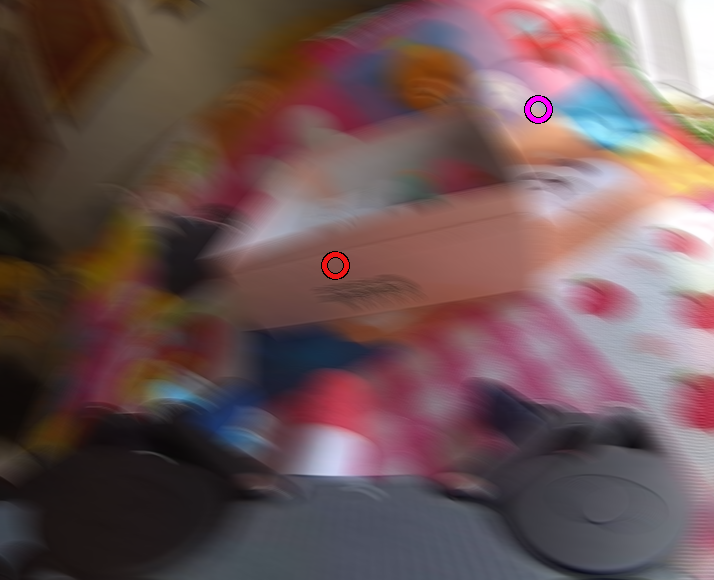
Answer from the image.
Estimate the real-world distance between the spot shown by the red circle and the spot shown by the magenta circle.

I get 12.4 in.

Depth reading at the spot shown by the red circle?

Approximately 7.5 in.

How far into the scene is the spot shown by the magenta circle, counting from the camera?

The spot shown by the magenta circle sits about 12.3 in away.

